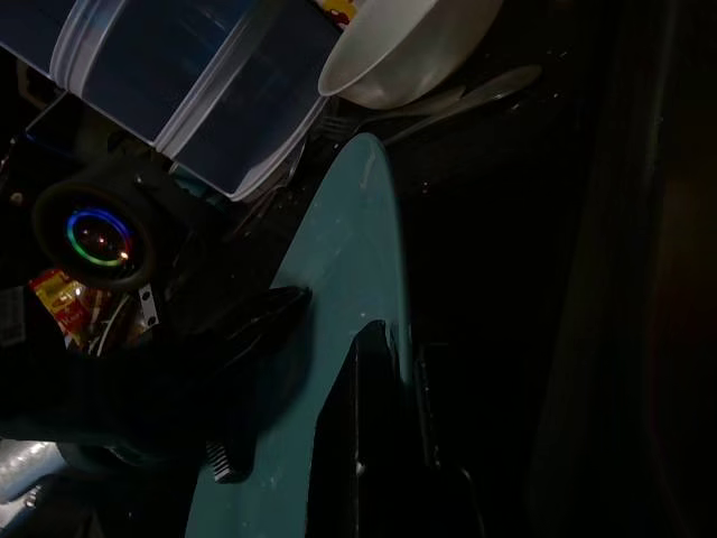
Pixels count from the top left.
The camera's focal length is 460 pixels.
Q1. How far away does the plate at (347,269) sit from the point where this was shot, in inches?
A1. Around 7.6 in.

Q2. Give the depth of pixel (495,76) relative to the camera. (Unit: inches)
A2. Around 10.1 in.

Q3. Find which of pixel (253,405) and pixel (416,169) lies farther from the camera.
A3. Pixel (416,169).

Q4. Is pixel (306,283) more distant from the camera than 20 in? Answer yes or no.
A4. No.

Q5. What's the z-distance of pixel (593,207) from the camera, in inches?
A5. Around 6.9 in.

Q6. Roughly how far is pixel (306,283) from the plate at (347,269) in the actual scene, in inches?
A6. Around 1.9 in.

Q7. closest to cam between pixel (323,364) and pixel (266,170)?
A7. Pixel (323,364).

